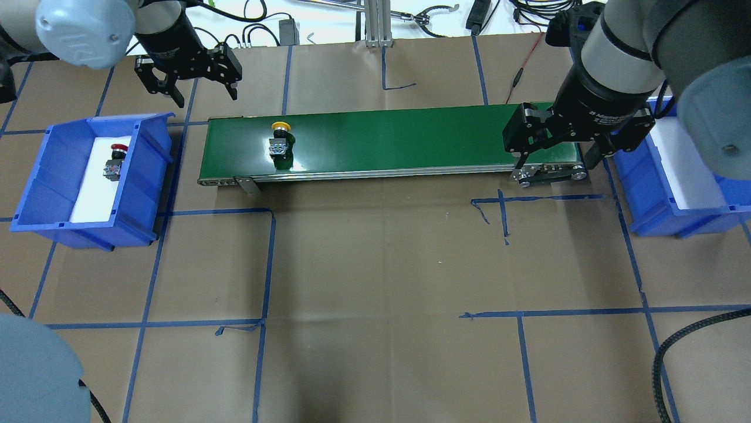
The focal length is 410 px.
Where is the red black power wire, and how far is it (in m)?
(517, 77), 1.003 m
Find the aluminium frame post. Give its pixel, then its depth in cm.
(378, 14), 97.8 cm
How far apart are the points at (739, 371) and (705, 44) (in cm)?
75.5
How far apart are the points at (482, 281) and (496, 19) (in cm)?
81.5
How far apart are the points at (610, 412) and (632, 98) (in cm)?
57.9
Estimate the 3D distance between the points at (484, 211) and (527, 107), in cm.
44.1
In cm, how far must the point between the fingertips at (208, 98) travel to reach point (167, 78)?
8.1
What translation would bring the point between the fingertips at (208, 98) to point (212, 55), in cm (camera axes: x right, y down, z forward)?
4.1, -4.2, -8.7
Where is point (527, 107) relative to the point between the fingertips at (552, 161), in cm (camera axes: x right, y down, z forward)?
-6.6, -4.8, -8.9
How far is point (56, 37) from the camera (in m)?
0.39
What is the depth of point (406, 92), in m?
1.00
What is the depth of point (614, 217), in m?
0.84
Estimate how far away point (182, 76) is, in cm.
63.8
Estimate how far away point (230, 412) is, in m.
0.73
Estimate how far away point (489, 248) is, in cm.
83.2
